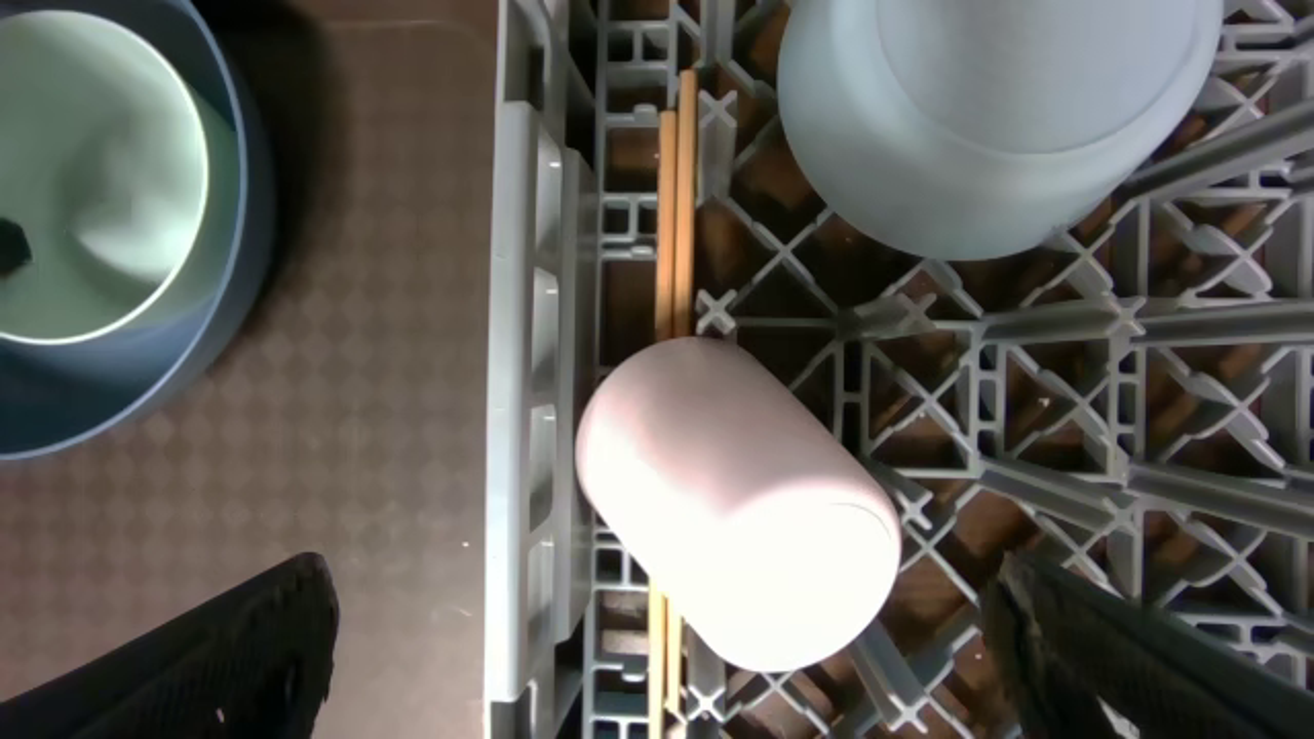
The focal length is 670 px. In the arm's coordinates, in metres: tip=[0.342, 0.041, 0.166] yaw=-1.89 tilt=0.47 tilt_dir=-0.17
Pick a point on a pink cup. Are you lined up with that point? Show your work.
Pink cup: at (750, 514)
Where the gripper would land: (672, 520)
Error right in the image ≈ 0.018 m
Error up in the image ≈ 0.003 m
Image right, in the arm's axes = (cos(yaw), sin(yaw)) = (cos(-1.89), sin(-1.89)) = (-0.314, -0.949)
Image up, in the arm's axes = (-sin(yaw), cos(yaw)) = (0.949, -0.314)
Move = error right × image right + error up × image up = 0.018 × (-0.314, -0.949) + 0.003 × (0.949, -0.314) = (-0.003, -0.018) m
Goal = tip + move = (0.342, 0.041) + (-0.003, -0.018) = (0.339, 0.023) m
Distance to move = √((-0.003)² + (-0.018)²) = 0.018 m
Lined up (within 0.02 m)? 0.018 < 0.02, so yes
